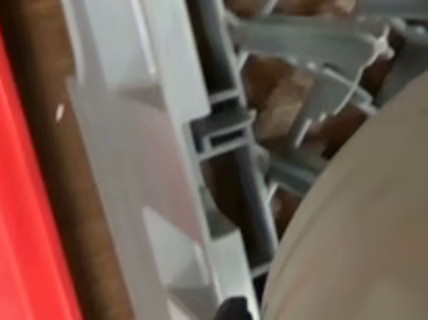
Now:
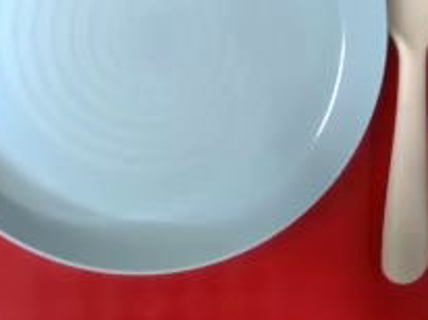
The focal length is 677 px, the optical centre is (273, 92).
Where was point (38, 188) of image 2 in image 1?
out of view
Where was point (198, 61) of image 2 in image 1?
out of view
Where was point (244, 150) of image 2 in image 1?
out of view
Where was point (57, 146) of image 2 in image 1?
out of view
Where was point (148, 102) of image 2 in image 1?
out of view
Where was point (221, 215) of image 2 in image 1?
out of view
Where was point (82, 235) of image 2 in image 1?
out of view
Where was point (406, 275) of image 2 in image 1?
out of view
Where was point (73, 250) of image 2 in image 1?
out of view
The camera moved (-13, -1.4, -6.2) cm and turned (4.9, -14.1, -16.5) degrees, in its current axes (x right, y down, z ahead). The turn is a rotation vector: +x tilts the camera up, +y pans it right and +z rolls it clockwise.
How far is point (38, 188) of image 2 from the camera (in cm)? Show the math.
In image 1: out of view, so can't triangulate
Estimated depth ≈ 26.9 cm
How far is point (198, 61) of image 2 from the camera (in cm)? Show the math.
In image 1: out of view, so can't triangulate
Estimated depth ≈ 27.4 cm
